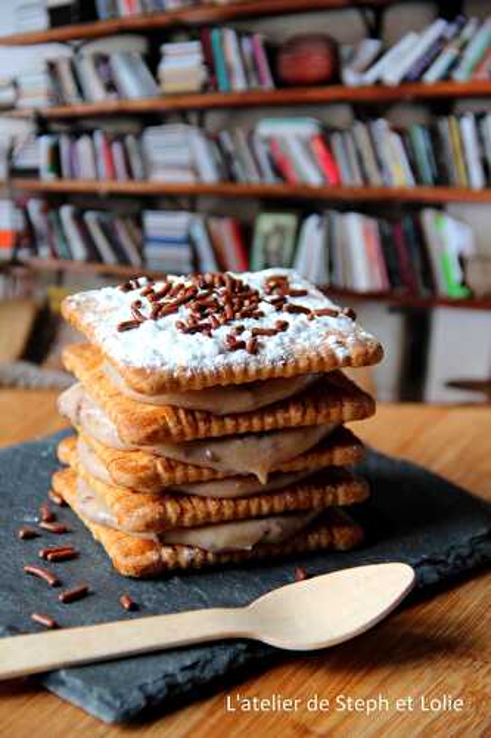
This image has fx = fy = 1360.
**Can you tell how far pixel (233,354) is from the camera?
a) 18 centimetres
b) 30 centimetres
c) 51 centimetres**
b

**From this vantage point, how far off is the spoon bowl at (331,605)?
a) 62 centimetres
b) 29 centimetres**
b

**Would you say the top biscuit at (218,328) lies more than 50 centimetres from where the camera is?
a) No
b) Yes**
a

